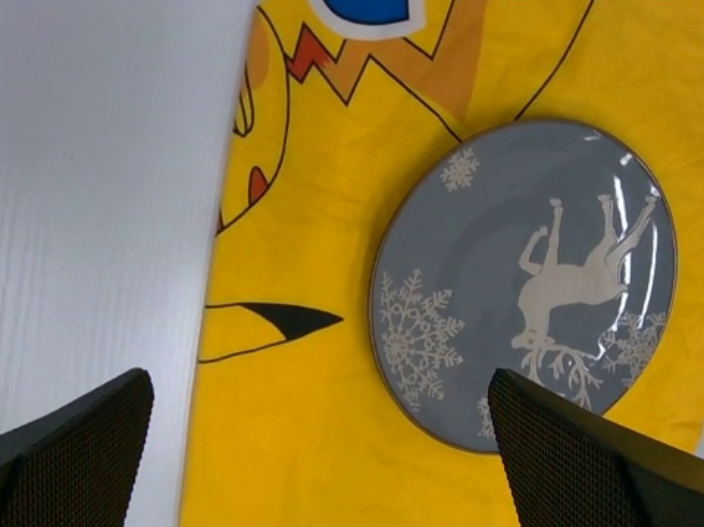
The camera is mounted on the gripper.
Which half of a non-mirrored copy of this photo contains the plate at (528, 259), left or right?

right

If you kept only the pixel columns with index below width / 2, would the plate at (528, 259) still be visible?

no

